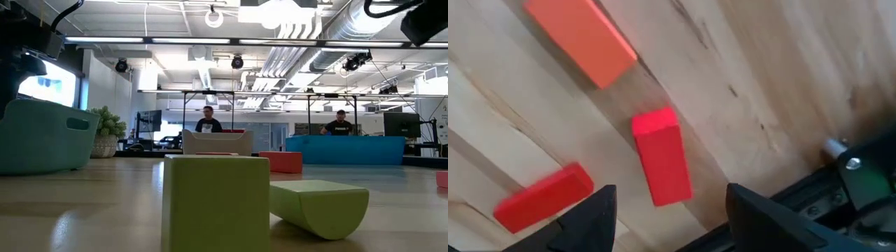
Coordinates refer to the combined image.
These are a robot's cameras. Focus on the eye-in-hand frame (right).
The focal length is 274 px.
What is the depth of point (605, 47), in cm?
15.7
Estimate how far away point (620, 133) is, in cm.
20.2
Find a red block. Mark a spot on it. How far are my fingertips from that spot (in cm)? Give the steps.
Where the fingertips would meet: pixel (676, 194), depth ≈ 10.9 cm
Red block: pixel (661, 158), depth ≈ 17.8 cm
Ahead = object depth − fingertip depth = 17.8 − 10.9 = 6.9 cm
Right of the fingertips ≈ -0.3 cm
Down from the fingertips ≈ -1.2 cm
Distance = √(ahead² + right² + down²) = √(6.9² + (-0.3)² + (-1.2)²) = 7.0 cm
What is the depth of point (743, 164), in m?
0.226
